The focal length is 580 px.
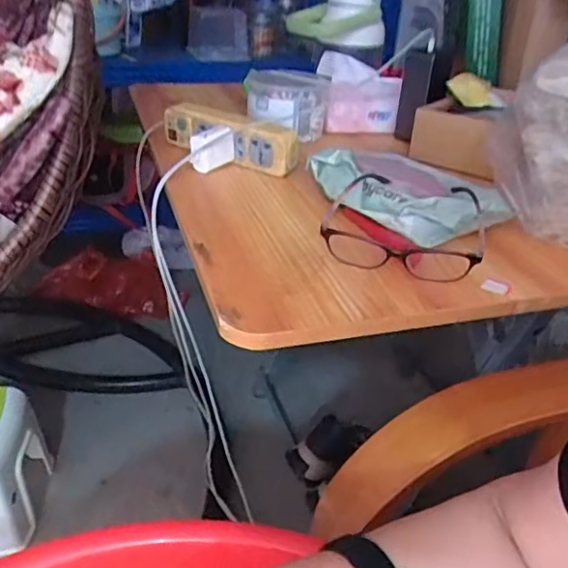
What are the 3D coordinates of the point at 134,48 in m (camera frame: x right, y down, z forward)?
(-0.492, -0.775, 1.918)

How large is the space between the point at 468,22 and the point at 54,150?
687mm

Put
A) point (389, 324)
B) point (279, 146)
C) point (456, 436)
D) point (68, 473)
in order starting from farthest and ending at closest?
point (68, 473), point (279, 146), point (456, 436), point (389, 324)

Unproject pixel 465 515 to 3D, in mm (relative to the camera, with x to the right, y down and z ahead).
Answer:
(112, 143, 360)

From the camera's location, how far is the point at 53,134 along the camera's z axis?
2.003ft

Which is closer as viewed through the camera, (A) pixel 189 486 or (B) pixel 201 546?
(B) pixel 201 546

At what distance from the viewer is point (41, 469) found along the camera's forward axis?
110.4 cm

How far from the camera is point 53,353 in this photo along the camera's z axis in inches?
57.20

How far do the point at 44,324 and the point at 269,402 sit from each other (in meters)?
0.621

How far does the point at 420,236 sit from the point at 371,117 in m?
0.395

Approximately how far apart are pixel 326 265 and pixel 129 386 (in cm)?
93.1

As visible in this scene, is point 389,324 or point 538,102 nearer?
point 389,324

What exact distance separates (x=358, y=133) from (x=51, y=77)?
467 mm

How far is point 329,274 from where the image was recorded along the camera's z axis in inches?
20.44

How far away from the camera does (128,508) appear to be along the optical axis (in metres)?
1.090

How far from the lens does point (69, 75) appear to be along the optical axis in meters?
0.627

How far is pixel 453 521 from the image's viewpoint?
0.358 meters

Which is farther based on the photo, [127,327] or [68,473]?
[127,327]

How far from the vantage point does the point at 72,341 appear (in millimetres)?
1494

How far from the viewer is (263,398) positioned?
4.356 feet

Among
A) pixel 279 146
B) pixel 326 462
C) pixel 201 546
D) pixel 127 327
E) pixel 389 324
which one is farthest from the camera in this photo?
pixel 127 327

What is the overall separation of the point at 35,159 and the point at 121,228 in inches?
47.64

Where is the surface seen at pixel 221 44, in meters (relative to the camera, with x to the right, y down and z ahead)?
(-0.202, -0.775, 1.886)
